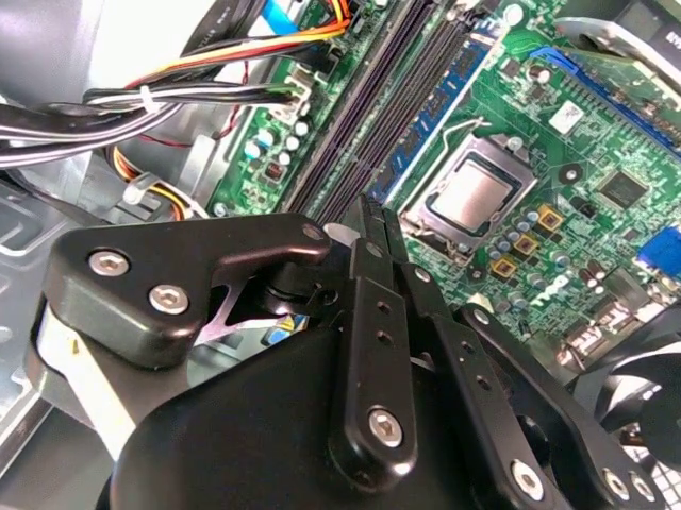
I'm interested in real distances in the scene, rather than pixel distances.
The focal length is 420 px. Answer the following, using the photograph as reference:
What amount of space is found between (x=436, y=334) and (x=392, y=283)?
0.023 m

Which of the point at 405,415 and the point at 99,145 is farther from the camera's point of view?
the point at 99,145

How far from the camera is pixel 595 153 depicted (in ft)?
0.698

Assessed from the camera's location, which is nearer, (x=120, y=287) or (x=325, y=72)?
(x=120, y=287)

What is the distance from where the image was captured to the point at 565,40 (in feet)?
0.613

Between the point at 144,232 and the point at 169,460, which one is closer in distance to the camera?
the point at 169,460

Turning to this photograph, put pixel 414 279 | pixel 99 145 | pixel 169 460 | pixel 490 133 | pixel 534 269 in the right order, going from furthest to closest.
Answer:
1. pixel 534 269
2. pixel 490 133
3. pixel 99 145
4. pixel 414 279
5. pixel 169 460

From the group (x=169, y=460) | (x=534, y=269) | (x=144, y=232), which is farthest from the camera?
(x=534, y=269)

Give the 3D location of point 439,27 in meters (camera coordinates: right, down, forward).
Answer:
(0.044, -0.099, 0.184)

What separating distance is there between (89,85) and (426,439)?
0.797 ft

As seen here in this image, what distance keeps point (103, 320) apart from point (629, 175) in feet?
0.803

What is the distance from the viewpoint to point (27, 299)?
14.8 cm

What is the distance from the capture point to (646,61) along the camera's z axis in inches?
5.04

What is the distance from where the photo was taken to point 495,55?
7.55 inches

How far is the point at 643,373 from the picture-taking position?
0.202m

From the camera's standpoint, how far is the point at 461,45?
186mm

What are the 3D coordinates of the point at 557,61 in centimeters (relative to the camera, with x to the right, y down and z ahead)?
(9.2, -8.1, 17.7)

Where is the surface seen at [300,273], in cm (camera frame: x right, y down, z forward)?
(-1.0, 0.6, 11.3)

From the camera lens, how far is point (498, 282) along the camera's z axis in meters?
0.256

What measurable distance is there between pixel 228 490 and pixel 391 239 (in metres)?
0.105

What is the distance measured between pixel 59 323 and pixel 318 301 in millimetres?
59

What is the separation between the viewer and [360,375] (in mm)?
73
